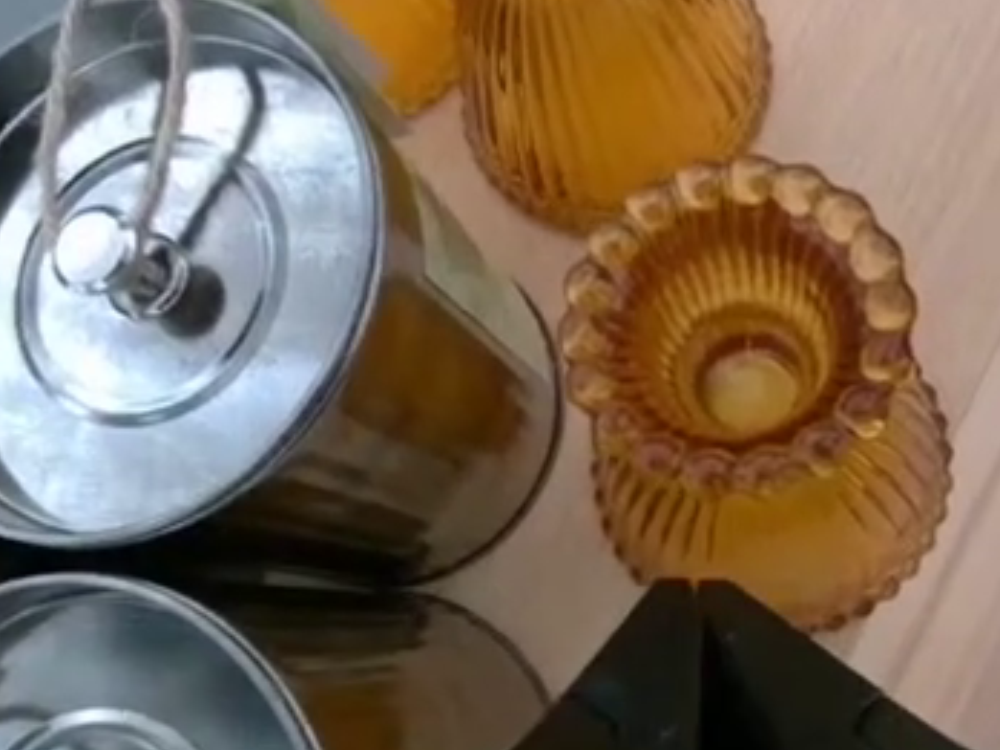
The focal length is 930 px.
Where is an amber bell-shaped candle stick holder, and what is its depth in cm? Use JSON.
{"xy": [616, 61], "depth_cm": 17.4}
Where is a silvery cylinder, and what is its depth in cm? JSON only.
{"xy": [257, 363], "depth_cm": 11.8}
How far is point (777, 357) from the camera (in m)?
0.11
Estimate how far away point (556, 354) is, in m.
0.20
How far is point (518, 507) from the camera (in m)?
0.19
